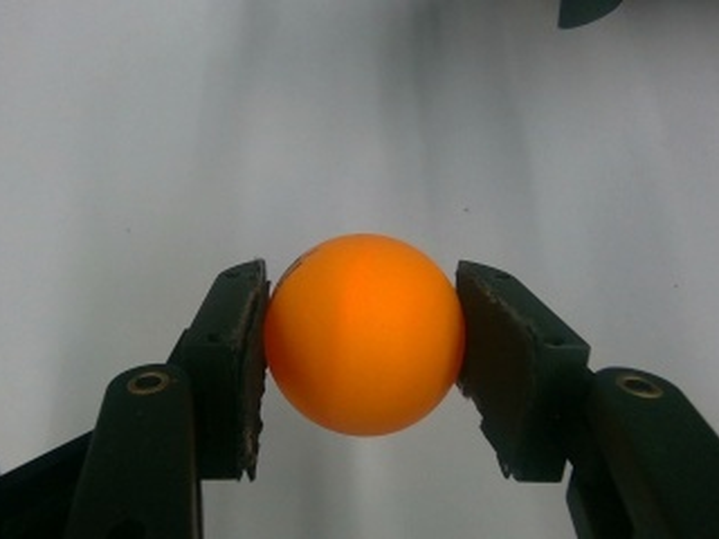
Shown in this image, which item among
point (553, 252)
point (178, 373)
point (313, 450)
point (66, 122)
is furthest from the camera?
point (66, 122)

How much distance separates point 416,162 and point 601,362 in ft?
0.334

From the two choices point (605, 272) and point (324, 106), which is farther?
point (324, 106)

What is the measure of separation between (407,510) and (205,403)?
11.9 centimetres

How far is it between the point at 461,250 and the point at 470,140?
49 millimetres

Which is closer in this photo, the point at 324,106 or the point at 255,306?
the point at 255,306

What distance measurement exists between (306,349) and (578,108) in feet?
0.611

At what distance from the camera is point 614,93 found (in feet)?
0.700

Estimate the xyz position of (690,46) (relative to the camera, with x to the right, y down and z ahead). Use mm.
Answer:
(141, -96, 220)

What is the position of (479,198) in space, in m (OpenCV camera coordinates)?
(0.047, -0.028, 0.199)

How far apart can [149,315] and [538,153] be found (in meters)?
0.169

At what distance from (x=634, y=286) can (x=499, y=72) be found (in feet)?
0.343

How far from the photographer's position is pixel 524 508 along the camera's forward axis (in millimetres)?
164

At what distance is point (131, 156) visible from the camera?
20.7cm

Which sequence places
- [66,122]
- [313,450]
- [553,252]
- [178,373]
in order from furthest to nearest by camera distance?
[66,122] → [553,252] → [313,450] → [178,373]

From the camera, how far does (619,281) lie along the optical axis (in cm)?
18.8

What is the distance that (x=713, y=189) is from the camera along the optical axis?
7.84 inches

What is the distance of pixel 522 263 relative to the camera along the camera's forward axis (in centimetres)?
19.0

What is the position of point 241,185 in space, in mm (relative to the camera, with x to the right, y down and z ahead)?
(-50, -35, 202)

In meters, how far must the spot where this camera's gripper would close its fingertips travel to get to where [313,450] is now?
0.080

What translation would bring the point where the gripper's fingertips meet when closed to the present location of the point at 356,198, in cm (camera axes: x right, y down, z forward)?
(-0.2, -3.6, 8.6)

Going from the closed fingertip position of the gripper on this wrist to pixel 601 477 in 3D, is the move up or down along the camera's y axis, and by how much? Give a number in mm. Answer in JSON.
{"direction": "down", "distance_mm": 19}

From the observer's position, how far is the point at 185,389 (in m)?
0.063

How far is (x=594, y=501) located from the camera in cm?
6.4

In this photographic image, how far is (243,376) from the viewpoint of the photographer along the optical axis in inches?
2.71

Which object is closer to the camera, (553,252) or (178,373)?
(178,373)

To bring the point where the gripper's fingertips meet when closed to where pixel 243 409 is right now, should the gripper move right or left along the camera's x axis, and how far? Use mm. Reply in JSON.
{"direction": "left", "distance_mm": 17}
